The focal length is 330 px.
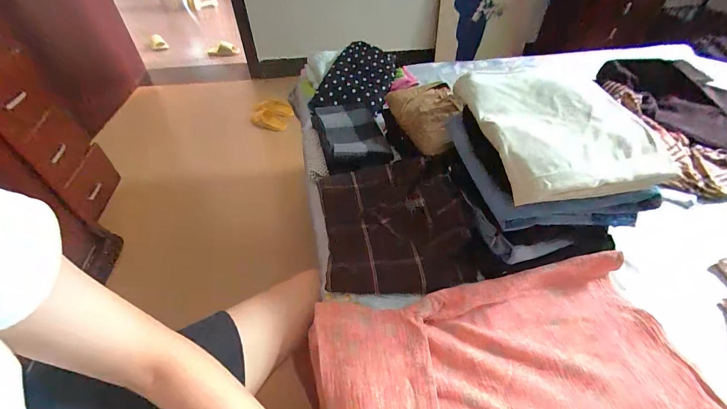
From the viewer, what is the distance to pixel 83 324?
28.7 centimetres

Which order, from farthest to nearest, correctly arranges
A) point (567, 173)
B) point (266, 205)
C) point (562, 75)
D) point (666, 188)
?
point (266, 205) > point (562, 75) > point (666, 188) > point (567, 173)

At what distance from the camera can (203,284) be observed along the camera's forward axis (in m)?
2.217

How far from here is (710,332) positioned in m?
0.512

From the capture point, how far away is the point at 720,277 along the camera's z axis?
573 mm

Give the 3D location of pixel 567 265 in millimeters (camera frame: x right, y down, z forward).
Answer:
(338, 101, 549)

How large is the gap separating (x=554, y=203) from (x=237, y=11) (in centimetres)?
206.6

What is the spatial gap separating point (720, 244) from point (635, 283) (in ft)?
0.649

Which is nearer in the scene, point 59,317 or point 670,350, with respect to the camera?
point 59,317

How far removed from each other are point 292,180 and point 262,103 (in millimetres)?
460

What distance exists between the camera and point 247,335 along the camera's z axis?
20.03 inches

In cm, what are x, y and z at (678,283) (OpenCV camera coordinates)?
(53.6, 13.5, 56.5)

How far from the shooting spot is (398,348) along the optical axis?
48.5 centimetres

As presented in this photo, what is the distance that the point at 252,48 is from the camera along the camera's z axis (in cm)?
205.7

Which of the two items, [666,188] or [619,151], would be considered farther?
[666,188]

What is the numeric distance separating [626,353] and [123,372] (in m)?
0.640

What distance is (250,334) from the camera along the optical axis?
20.24 inches

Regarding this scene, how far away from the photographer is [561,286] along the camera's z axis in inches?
21.50

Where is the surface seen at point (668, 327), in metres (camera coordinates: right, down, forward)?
(0.478, 0.193, 0.520)

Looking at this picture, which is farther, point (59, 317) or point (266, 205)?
point (266, 205)

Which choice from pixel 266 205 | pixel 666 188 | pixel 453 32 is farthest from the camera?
pixel 453 32

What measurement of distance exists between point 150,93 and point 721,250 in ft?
8.244

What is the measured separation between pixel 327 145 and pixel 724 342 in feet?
2.447
